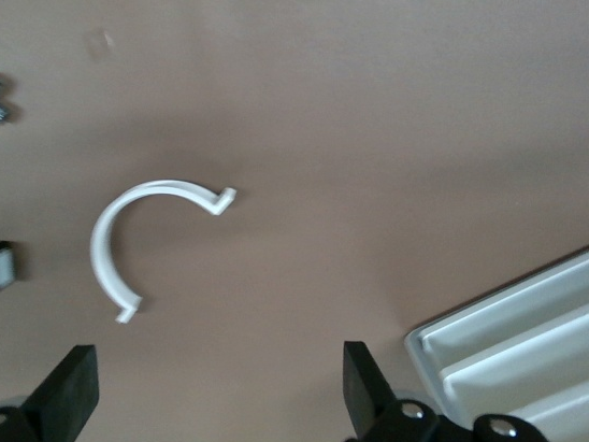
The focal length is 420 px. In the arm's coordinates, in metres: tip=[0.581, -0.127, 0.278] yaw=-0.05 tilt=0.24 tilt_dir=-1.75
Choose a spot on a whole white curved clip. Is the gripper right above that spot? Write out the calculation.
Whole white curved clip: pixel (213, 202)
Where the gripper would land: (246, 167)
Error right in the picture ≈ -0.034 m
Error up in the picture ≈ -0.032 m
Picture right, in the arm's axes = (cos(yaw), sin(yaw)) = (cos(-0.05), sin(-0.05)) = (0.999, -0.050)
Picture up, in the arm's axes = (-sin(yaw), cos(yaw)) = (0.050, 0.999)
Move = error right · picture right + error up · picture up = -0.034 · (0.999, -0.050) + (-0.032) · (0.050, 0.999) = (-0.036, -0.030) m
Goal = tip + move = (0.581, -0.127) + (-0.036, -0.030) = (0.545, -0.157) m
Distance to move = √((-0.036)² + (-0.030)²) = 0.047 m
Lined up (within 0.02 m)? 0.047 ≥ 0.02, so no
